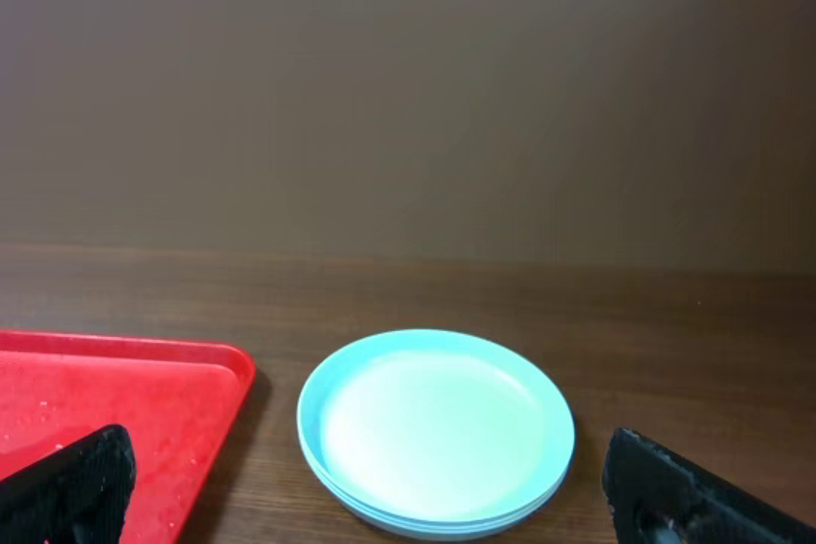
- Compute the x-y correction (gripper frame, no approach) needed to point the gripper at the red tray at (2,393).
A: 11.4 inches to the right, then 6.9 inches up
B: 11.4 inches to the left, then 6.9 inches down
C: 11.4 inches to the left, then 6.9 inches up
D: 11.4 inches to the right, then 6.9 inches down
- B
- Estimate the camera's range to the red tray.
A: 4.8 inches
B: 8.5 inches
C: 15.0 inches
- C
